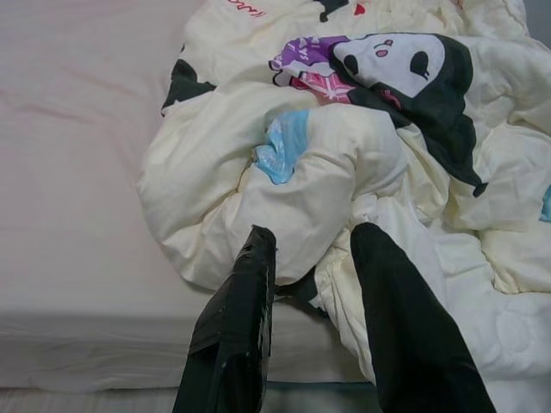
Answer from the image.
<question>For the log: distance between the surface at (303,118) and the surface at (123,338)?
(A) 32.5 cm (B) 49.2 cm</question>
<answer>A</answer>
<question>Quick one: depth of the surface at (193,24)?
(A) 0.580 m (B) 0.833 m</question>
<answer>A</answer>
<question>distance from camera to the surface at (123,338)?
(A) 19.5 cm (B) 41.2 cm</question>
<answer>B</answer>
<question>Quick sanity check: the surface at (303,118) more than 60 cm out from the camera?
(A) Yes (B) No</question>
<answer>B</answer>
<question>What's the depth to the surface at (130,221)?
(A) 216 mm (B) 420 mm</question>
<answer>B</answer>
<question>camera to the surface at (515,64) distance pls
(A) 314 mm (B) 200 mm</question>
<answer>A</answer>
